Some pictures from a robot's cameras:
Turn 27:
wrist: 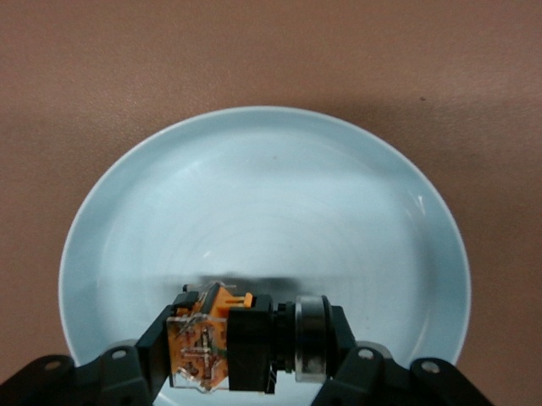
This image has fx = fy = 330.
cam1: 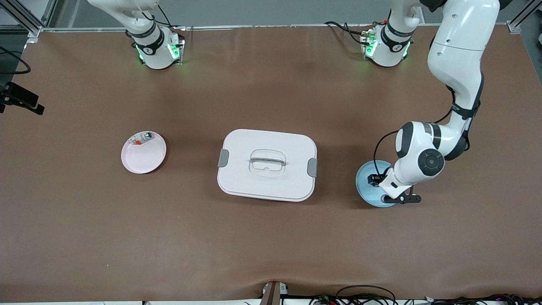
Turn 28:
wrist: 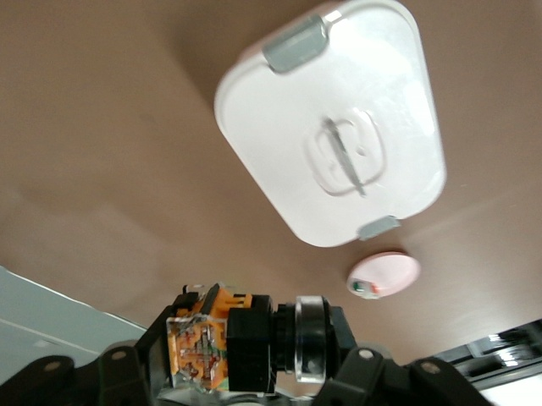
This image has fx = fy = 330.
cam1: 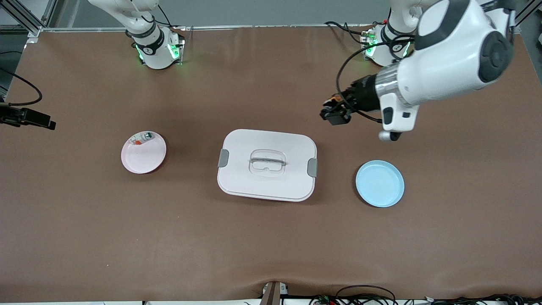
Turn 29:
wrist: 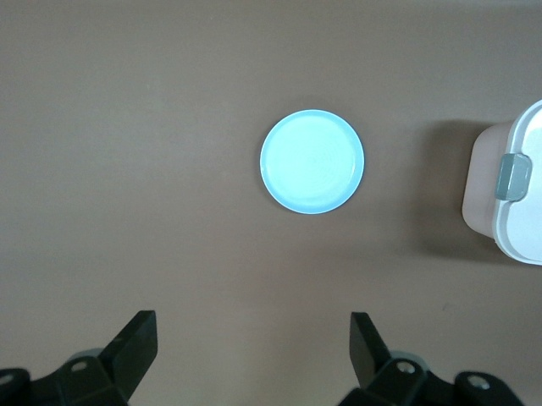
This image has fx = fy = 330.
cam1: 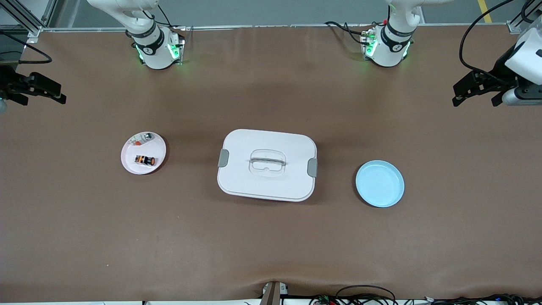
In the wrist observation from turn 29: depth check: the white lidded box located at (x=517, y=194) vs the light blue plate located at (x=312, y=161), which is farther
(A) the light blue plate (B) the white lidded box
A
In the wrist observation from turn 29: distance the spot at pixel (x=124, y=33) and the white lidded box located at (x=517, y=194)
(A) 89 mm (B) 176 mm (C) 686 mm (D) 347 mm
C
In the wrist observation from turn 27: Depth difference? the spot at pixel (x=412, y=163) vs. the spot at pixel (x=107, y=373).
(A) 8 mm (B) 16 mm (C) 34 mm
C
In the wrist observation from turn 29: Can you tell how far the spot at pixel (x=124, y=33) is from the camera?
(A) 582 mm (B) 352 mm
A
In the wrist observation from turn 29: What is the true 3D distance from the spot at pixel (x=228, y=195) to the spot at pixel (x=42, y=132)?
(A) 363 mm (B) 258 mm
A
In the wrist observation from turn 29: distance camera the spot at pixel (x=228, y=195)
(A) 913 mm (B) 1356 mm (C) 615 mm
C
